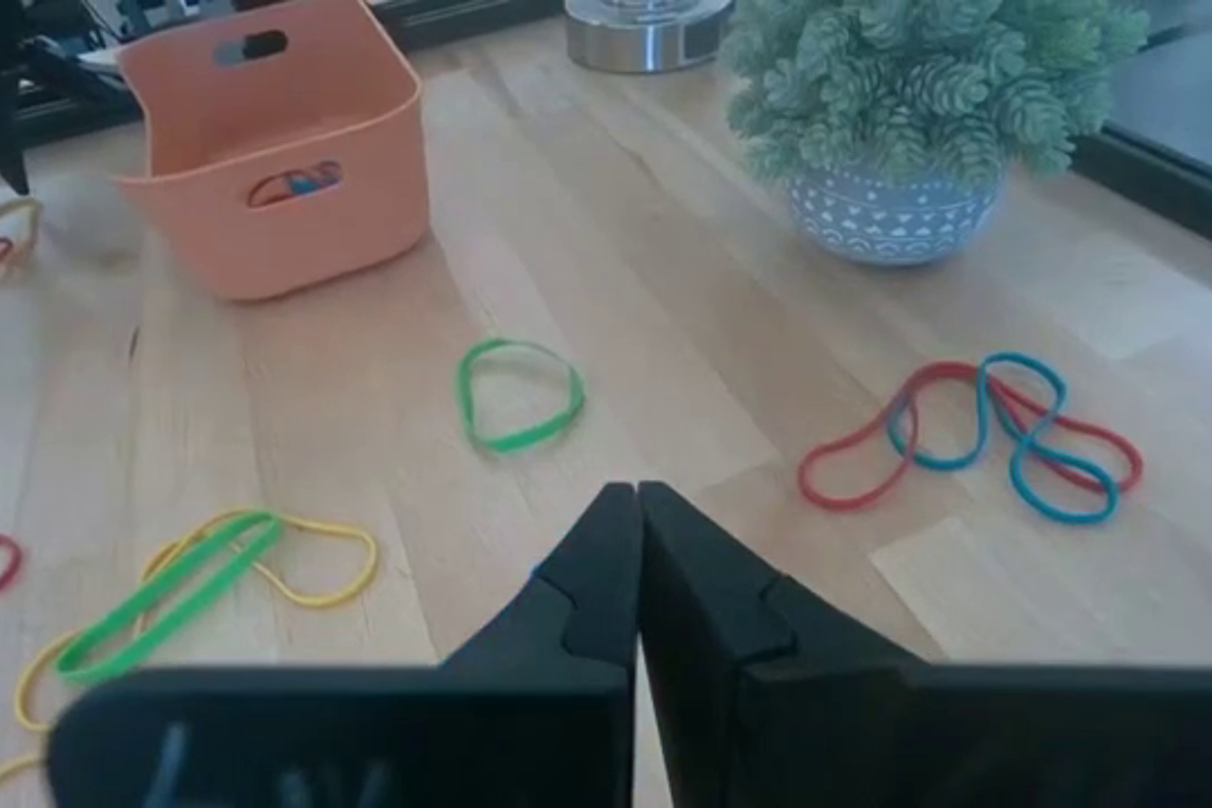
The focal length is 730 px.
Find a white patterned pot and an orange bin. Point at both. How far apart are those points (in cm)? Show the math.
White patterned pot: pixel (883, 223), depth ≈ 31.1 cm
Orange bin: pixel (281, 194), depth ≈ 32.7 cm
Offset in the image plane ≈ 26.4 cm
Depth offset = 32.7 − 31.1 = 1.6 cm
Total distance = √(offset in the image plane² + depth offset²) = √(26.4² + 1.6²) = 26.4 cm
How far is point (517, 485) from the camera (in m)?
0.275
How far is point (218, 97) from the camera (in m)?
0.460
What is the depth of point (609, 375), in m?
0.312
